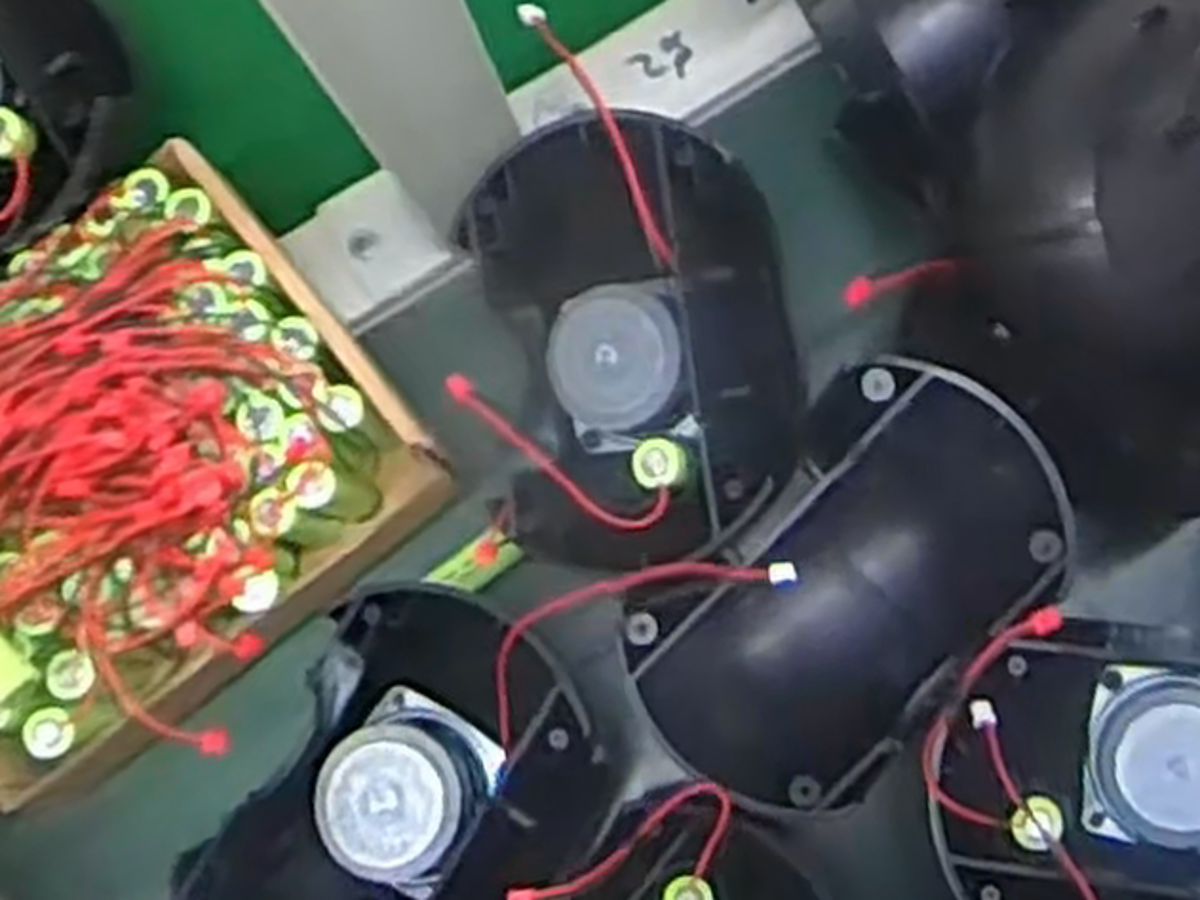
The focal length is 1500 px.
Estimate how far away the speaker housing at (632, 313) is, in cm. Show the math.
Edges: (592, 112), (679, 559)
Physical size ≈ 13.6 cm
Size in the image = √((679 − 592)² + (559 − 112)²) = 455 px
Distance from the camera = focal length × physical size ÷ size in the image = 1500 × 13.6 ÷ 455 = 44.8 cm
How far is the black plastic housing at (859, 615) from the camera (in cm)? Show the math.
Edges: (996, 393), (730, 790)
Physical size ≈ 14.2 cm
Size in the image = √((996 − 730)² + (790 − 393)²) = 478 px
Distance from the camera = focal length × physical size ÷ size in the image = 1500 × 14.2 ÷ 478 = 44.6 cm
